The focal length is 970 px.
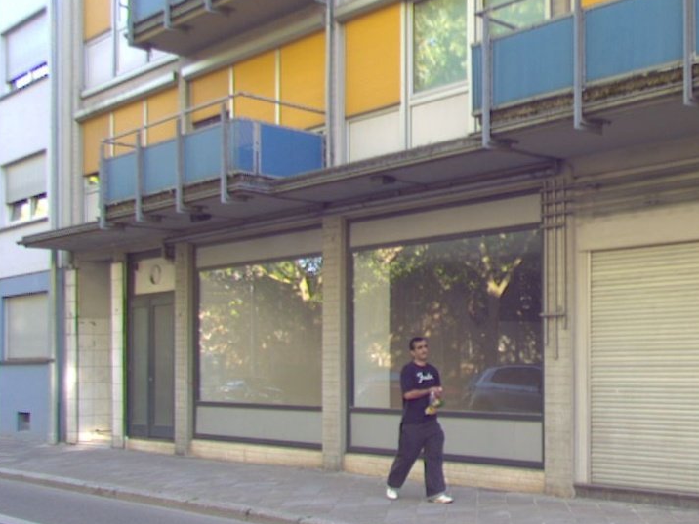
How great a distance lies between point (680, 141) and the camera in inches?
363

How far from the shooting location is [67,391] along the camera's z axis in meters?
19.7

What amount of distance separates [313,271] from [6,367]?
9.39m

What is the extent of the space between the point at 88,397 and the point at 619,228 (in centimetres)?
1277

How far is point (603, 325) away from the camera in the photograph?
9922 millimetres

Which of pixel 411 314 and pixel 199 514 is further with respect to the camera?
pixel 411 314

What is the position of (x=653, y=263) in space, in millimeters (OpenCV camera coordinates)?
(3054, -4, 9493)

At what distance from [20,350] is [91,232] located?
20.0 ft

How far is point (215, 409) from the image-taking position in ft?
52.2

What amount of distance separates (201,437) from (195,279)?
2.50 metres

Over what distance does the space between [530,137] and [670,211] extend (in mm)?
1568

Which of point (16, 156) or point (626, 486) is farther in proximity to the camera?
point (16, 156)

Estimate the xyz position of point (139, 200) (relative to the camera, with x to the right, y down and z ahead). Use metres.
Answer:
(-2.91, -0.81, 14.77)

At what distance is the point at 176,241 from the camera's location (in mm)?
16511

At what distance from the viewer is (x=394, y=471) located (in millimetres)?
10480

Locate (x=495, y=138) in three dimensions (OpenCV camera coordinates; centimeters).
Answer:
(142, -117, 944)

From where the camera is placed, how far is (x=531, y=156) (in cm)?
1023

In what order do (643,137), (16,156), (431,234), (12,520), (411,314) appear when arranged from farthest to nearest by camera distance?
(16,156) > (411,314) > (431,234) > (12,520) > (643,137)

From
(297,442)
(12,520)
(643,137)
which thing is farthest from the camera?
(297,442)

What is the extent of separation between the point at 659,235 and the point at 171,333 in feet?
31.9

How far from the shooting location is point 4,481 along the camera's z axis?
51.5 ft

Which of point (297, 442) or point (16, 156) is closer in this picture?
point (297, 442)

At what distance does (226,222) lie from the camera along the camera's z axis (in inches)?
612
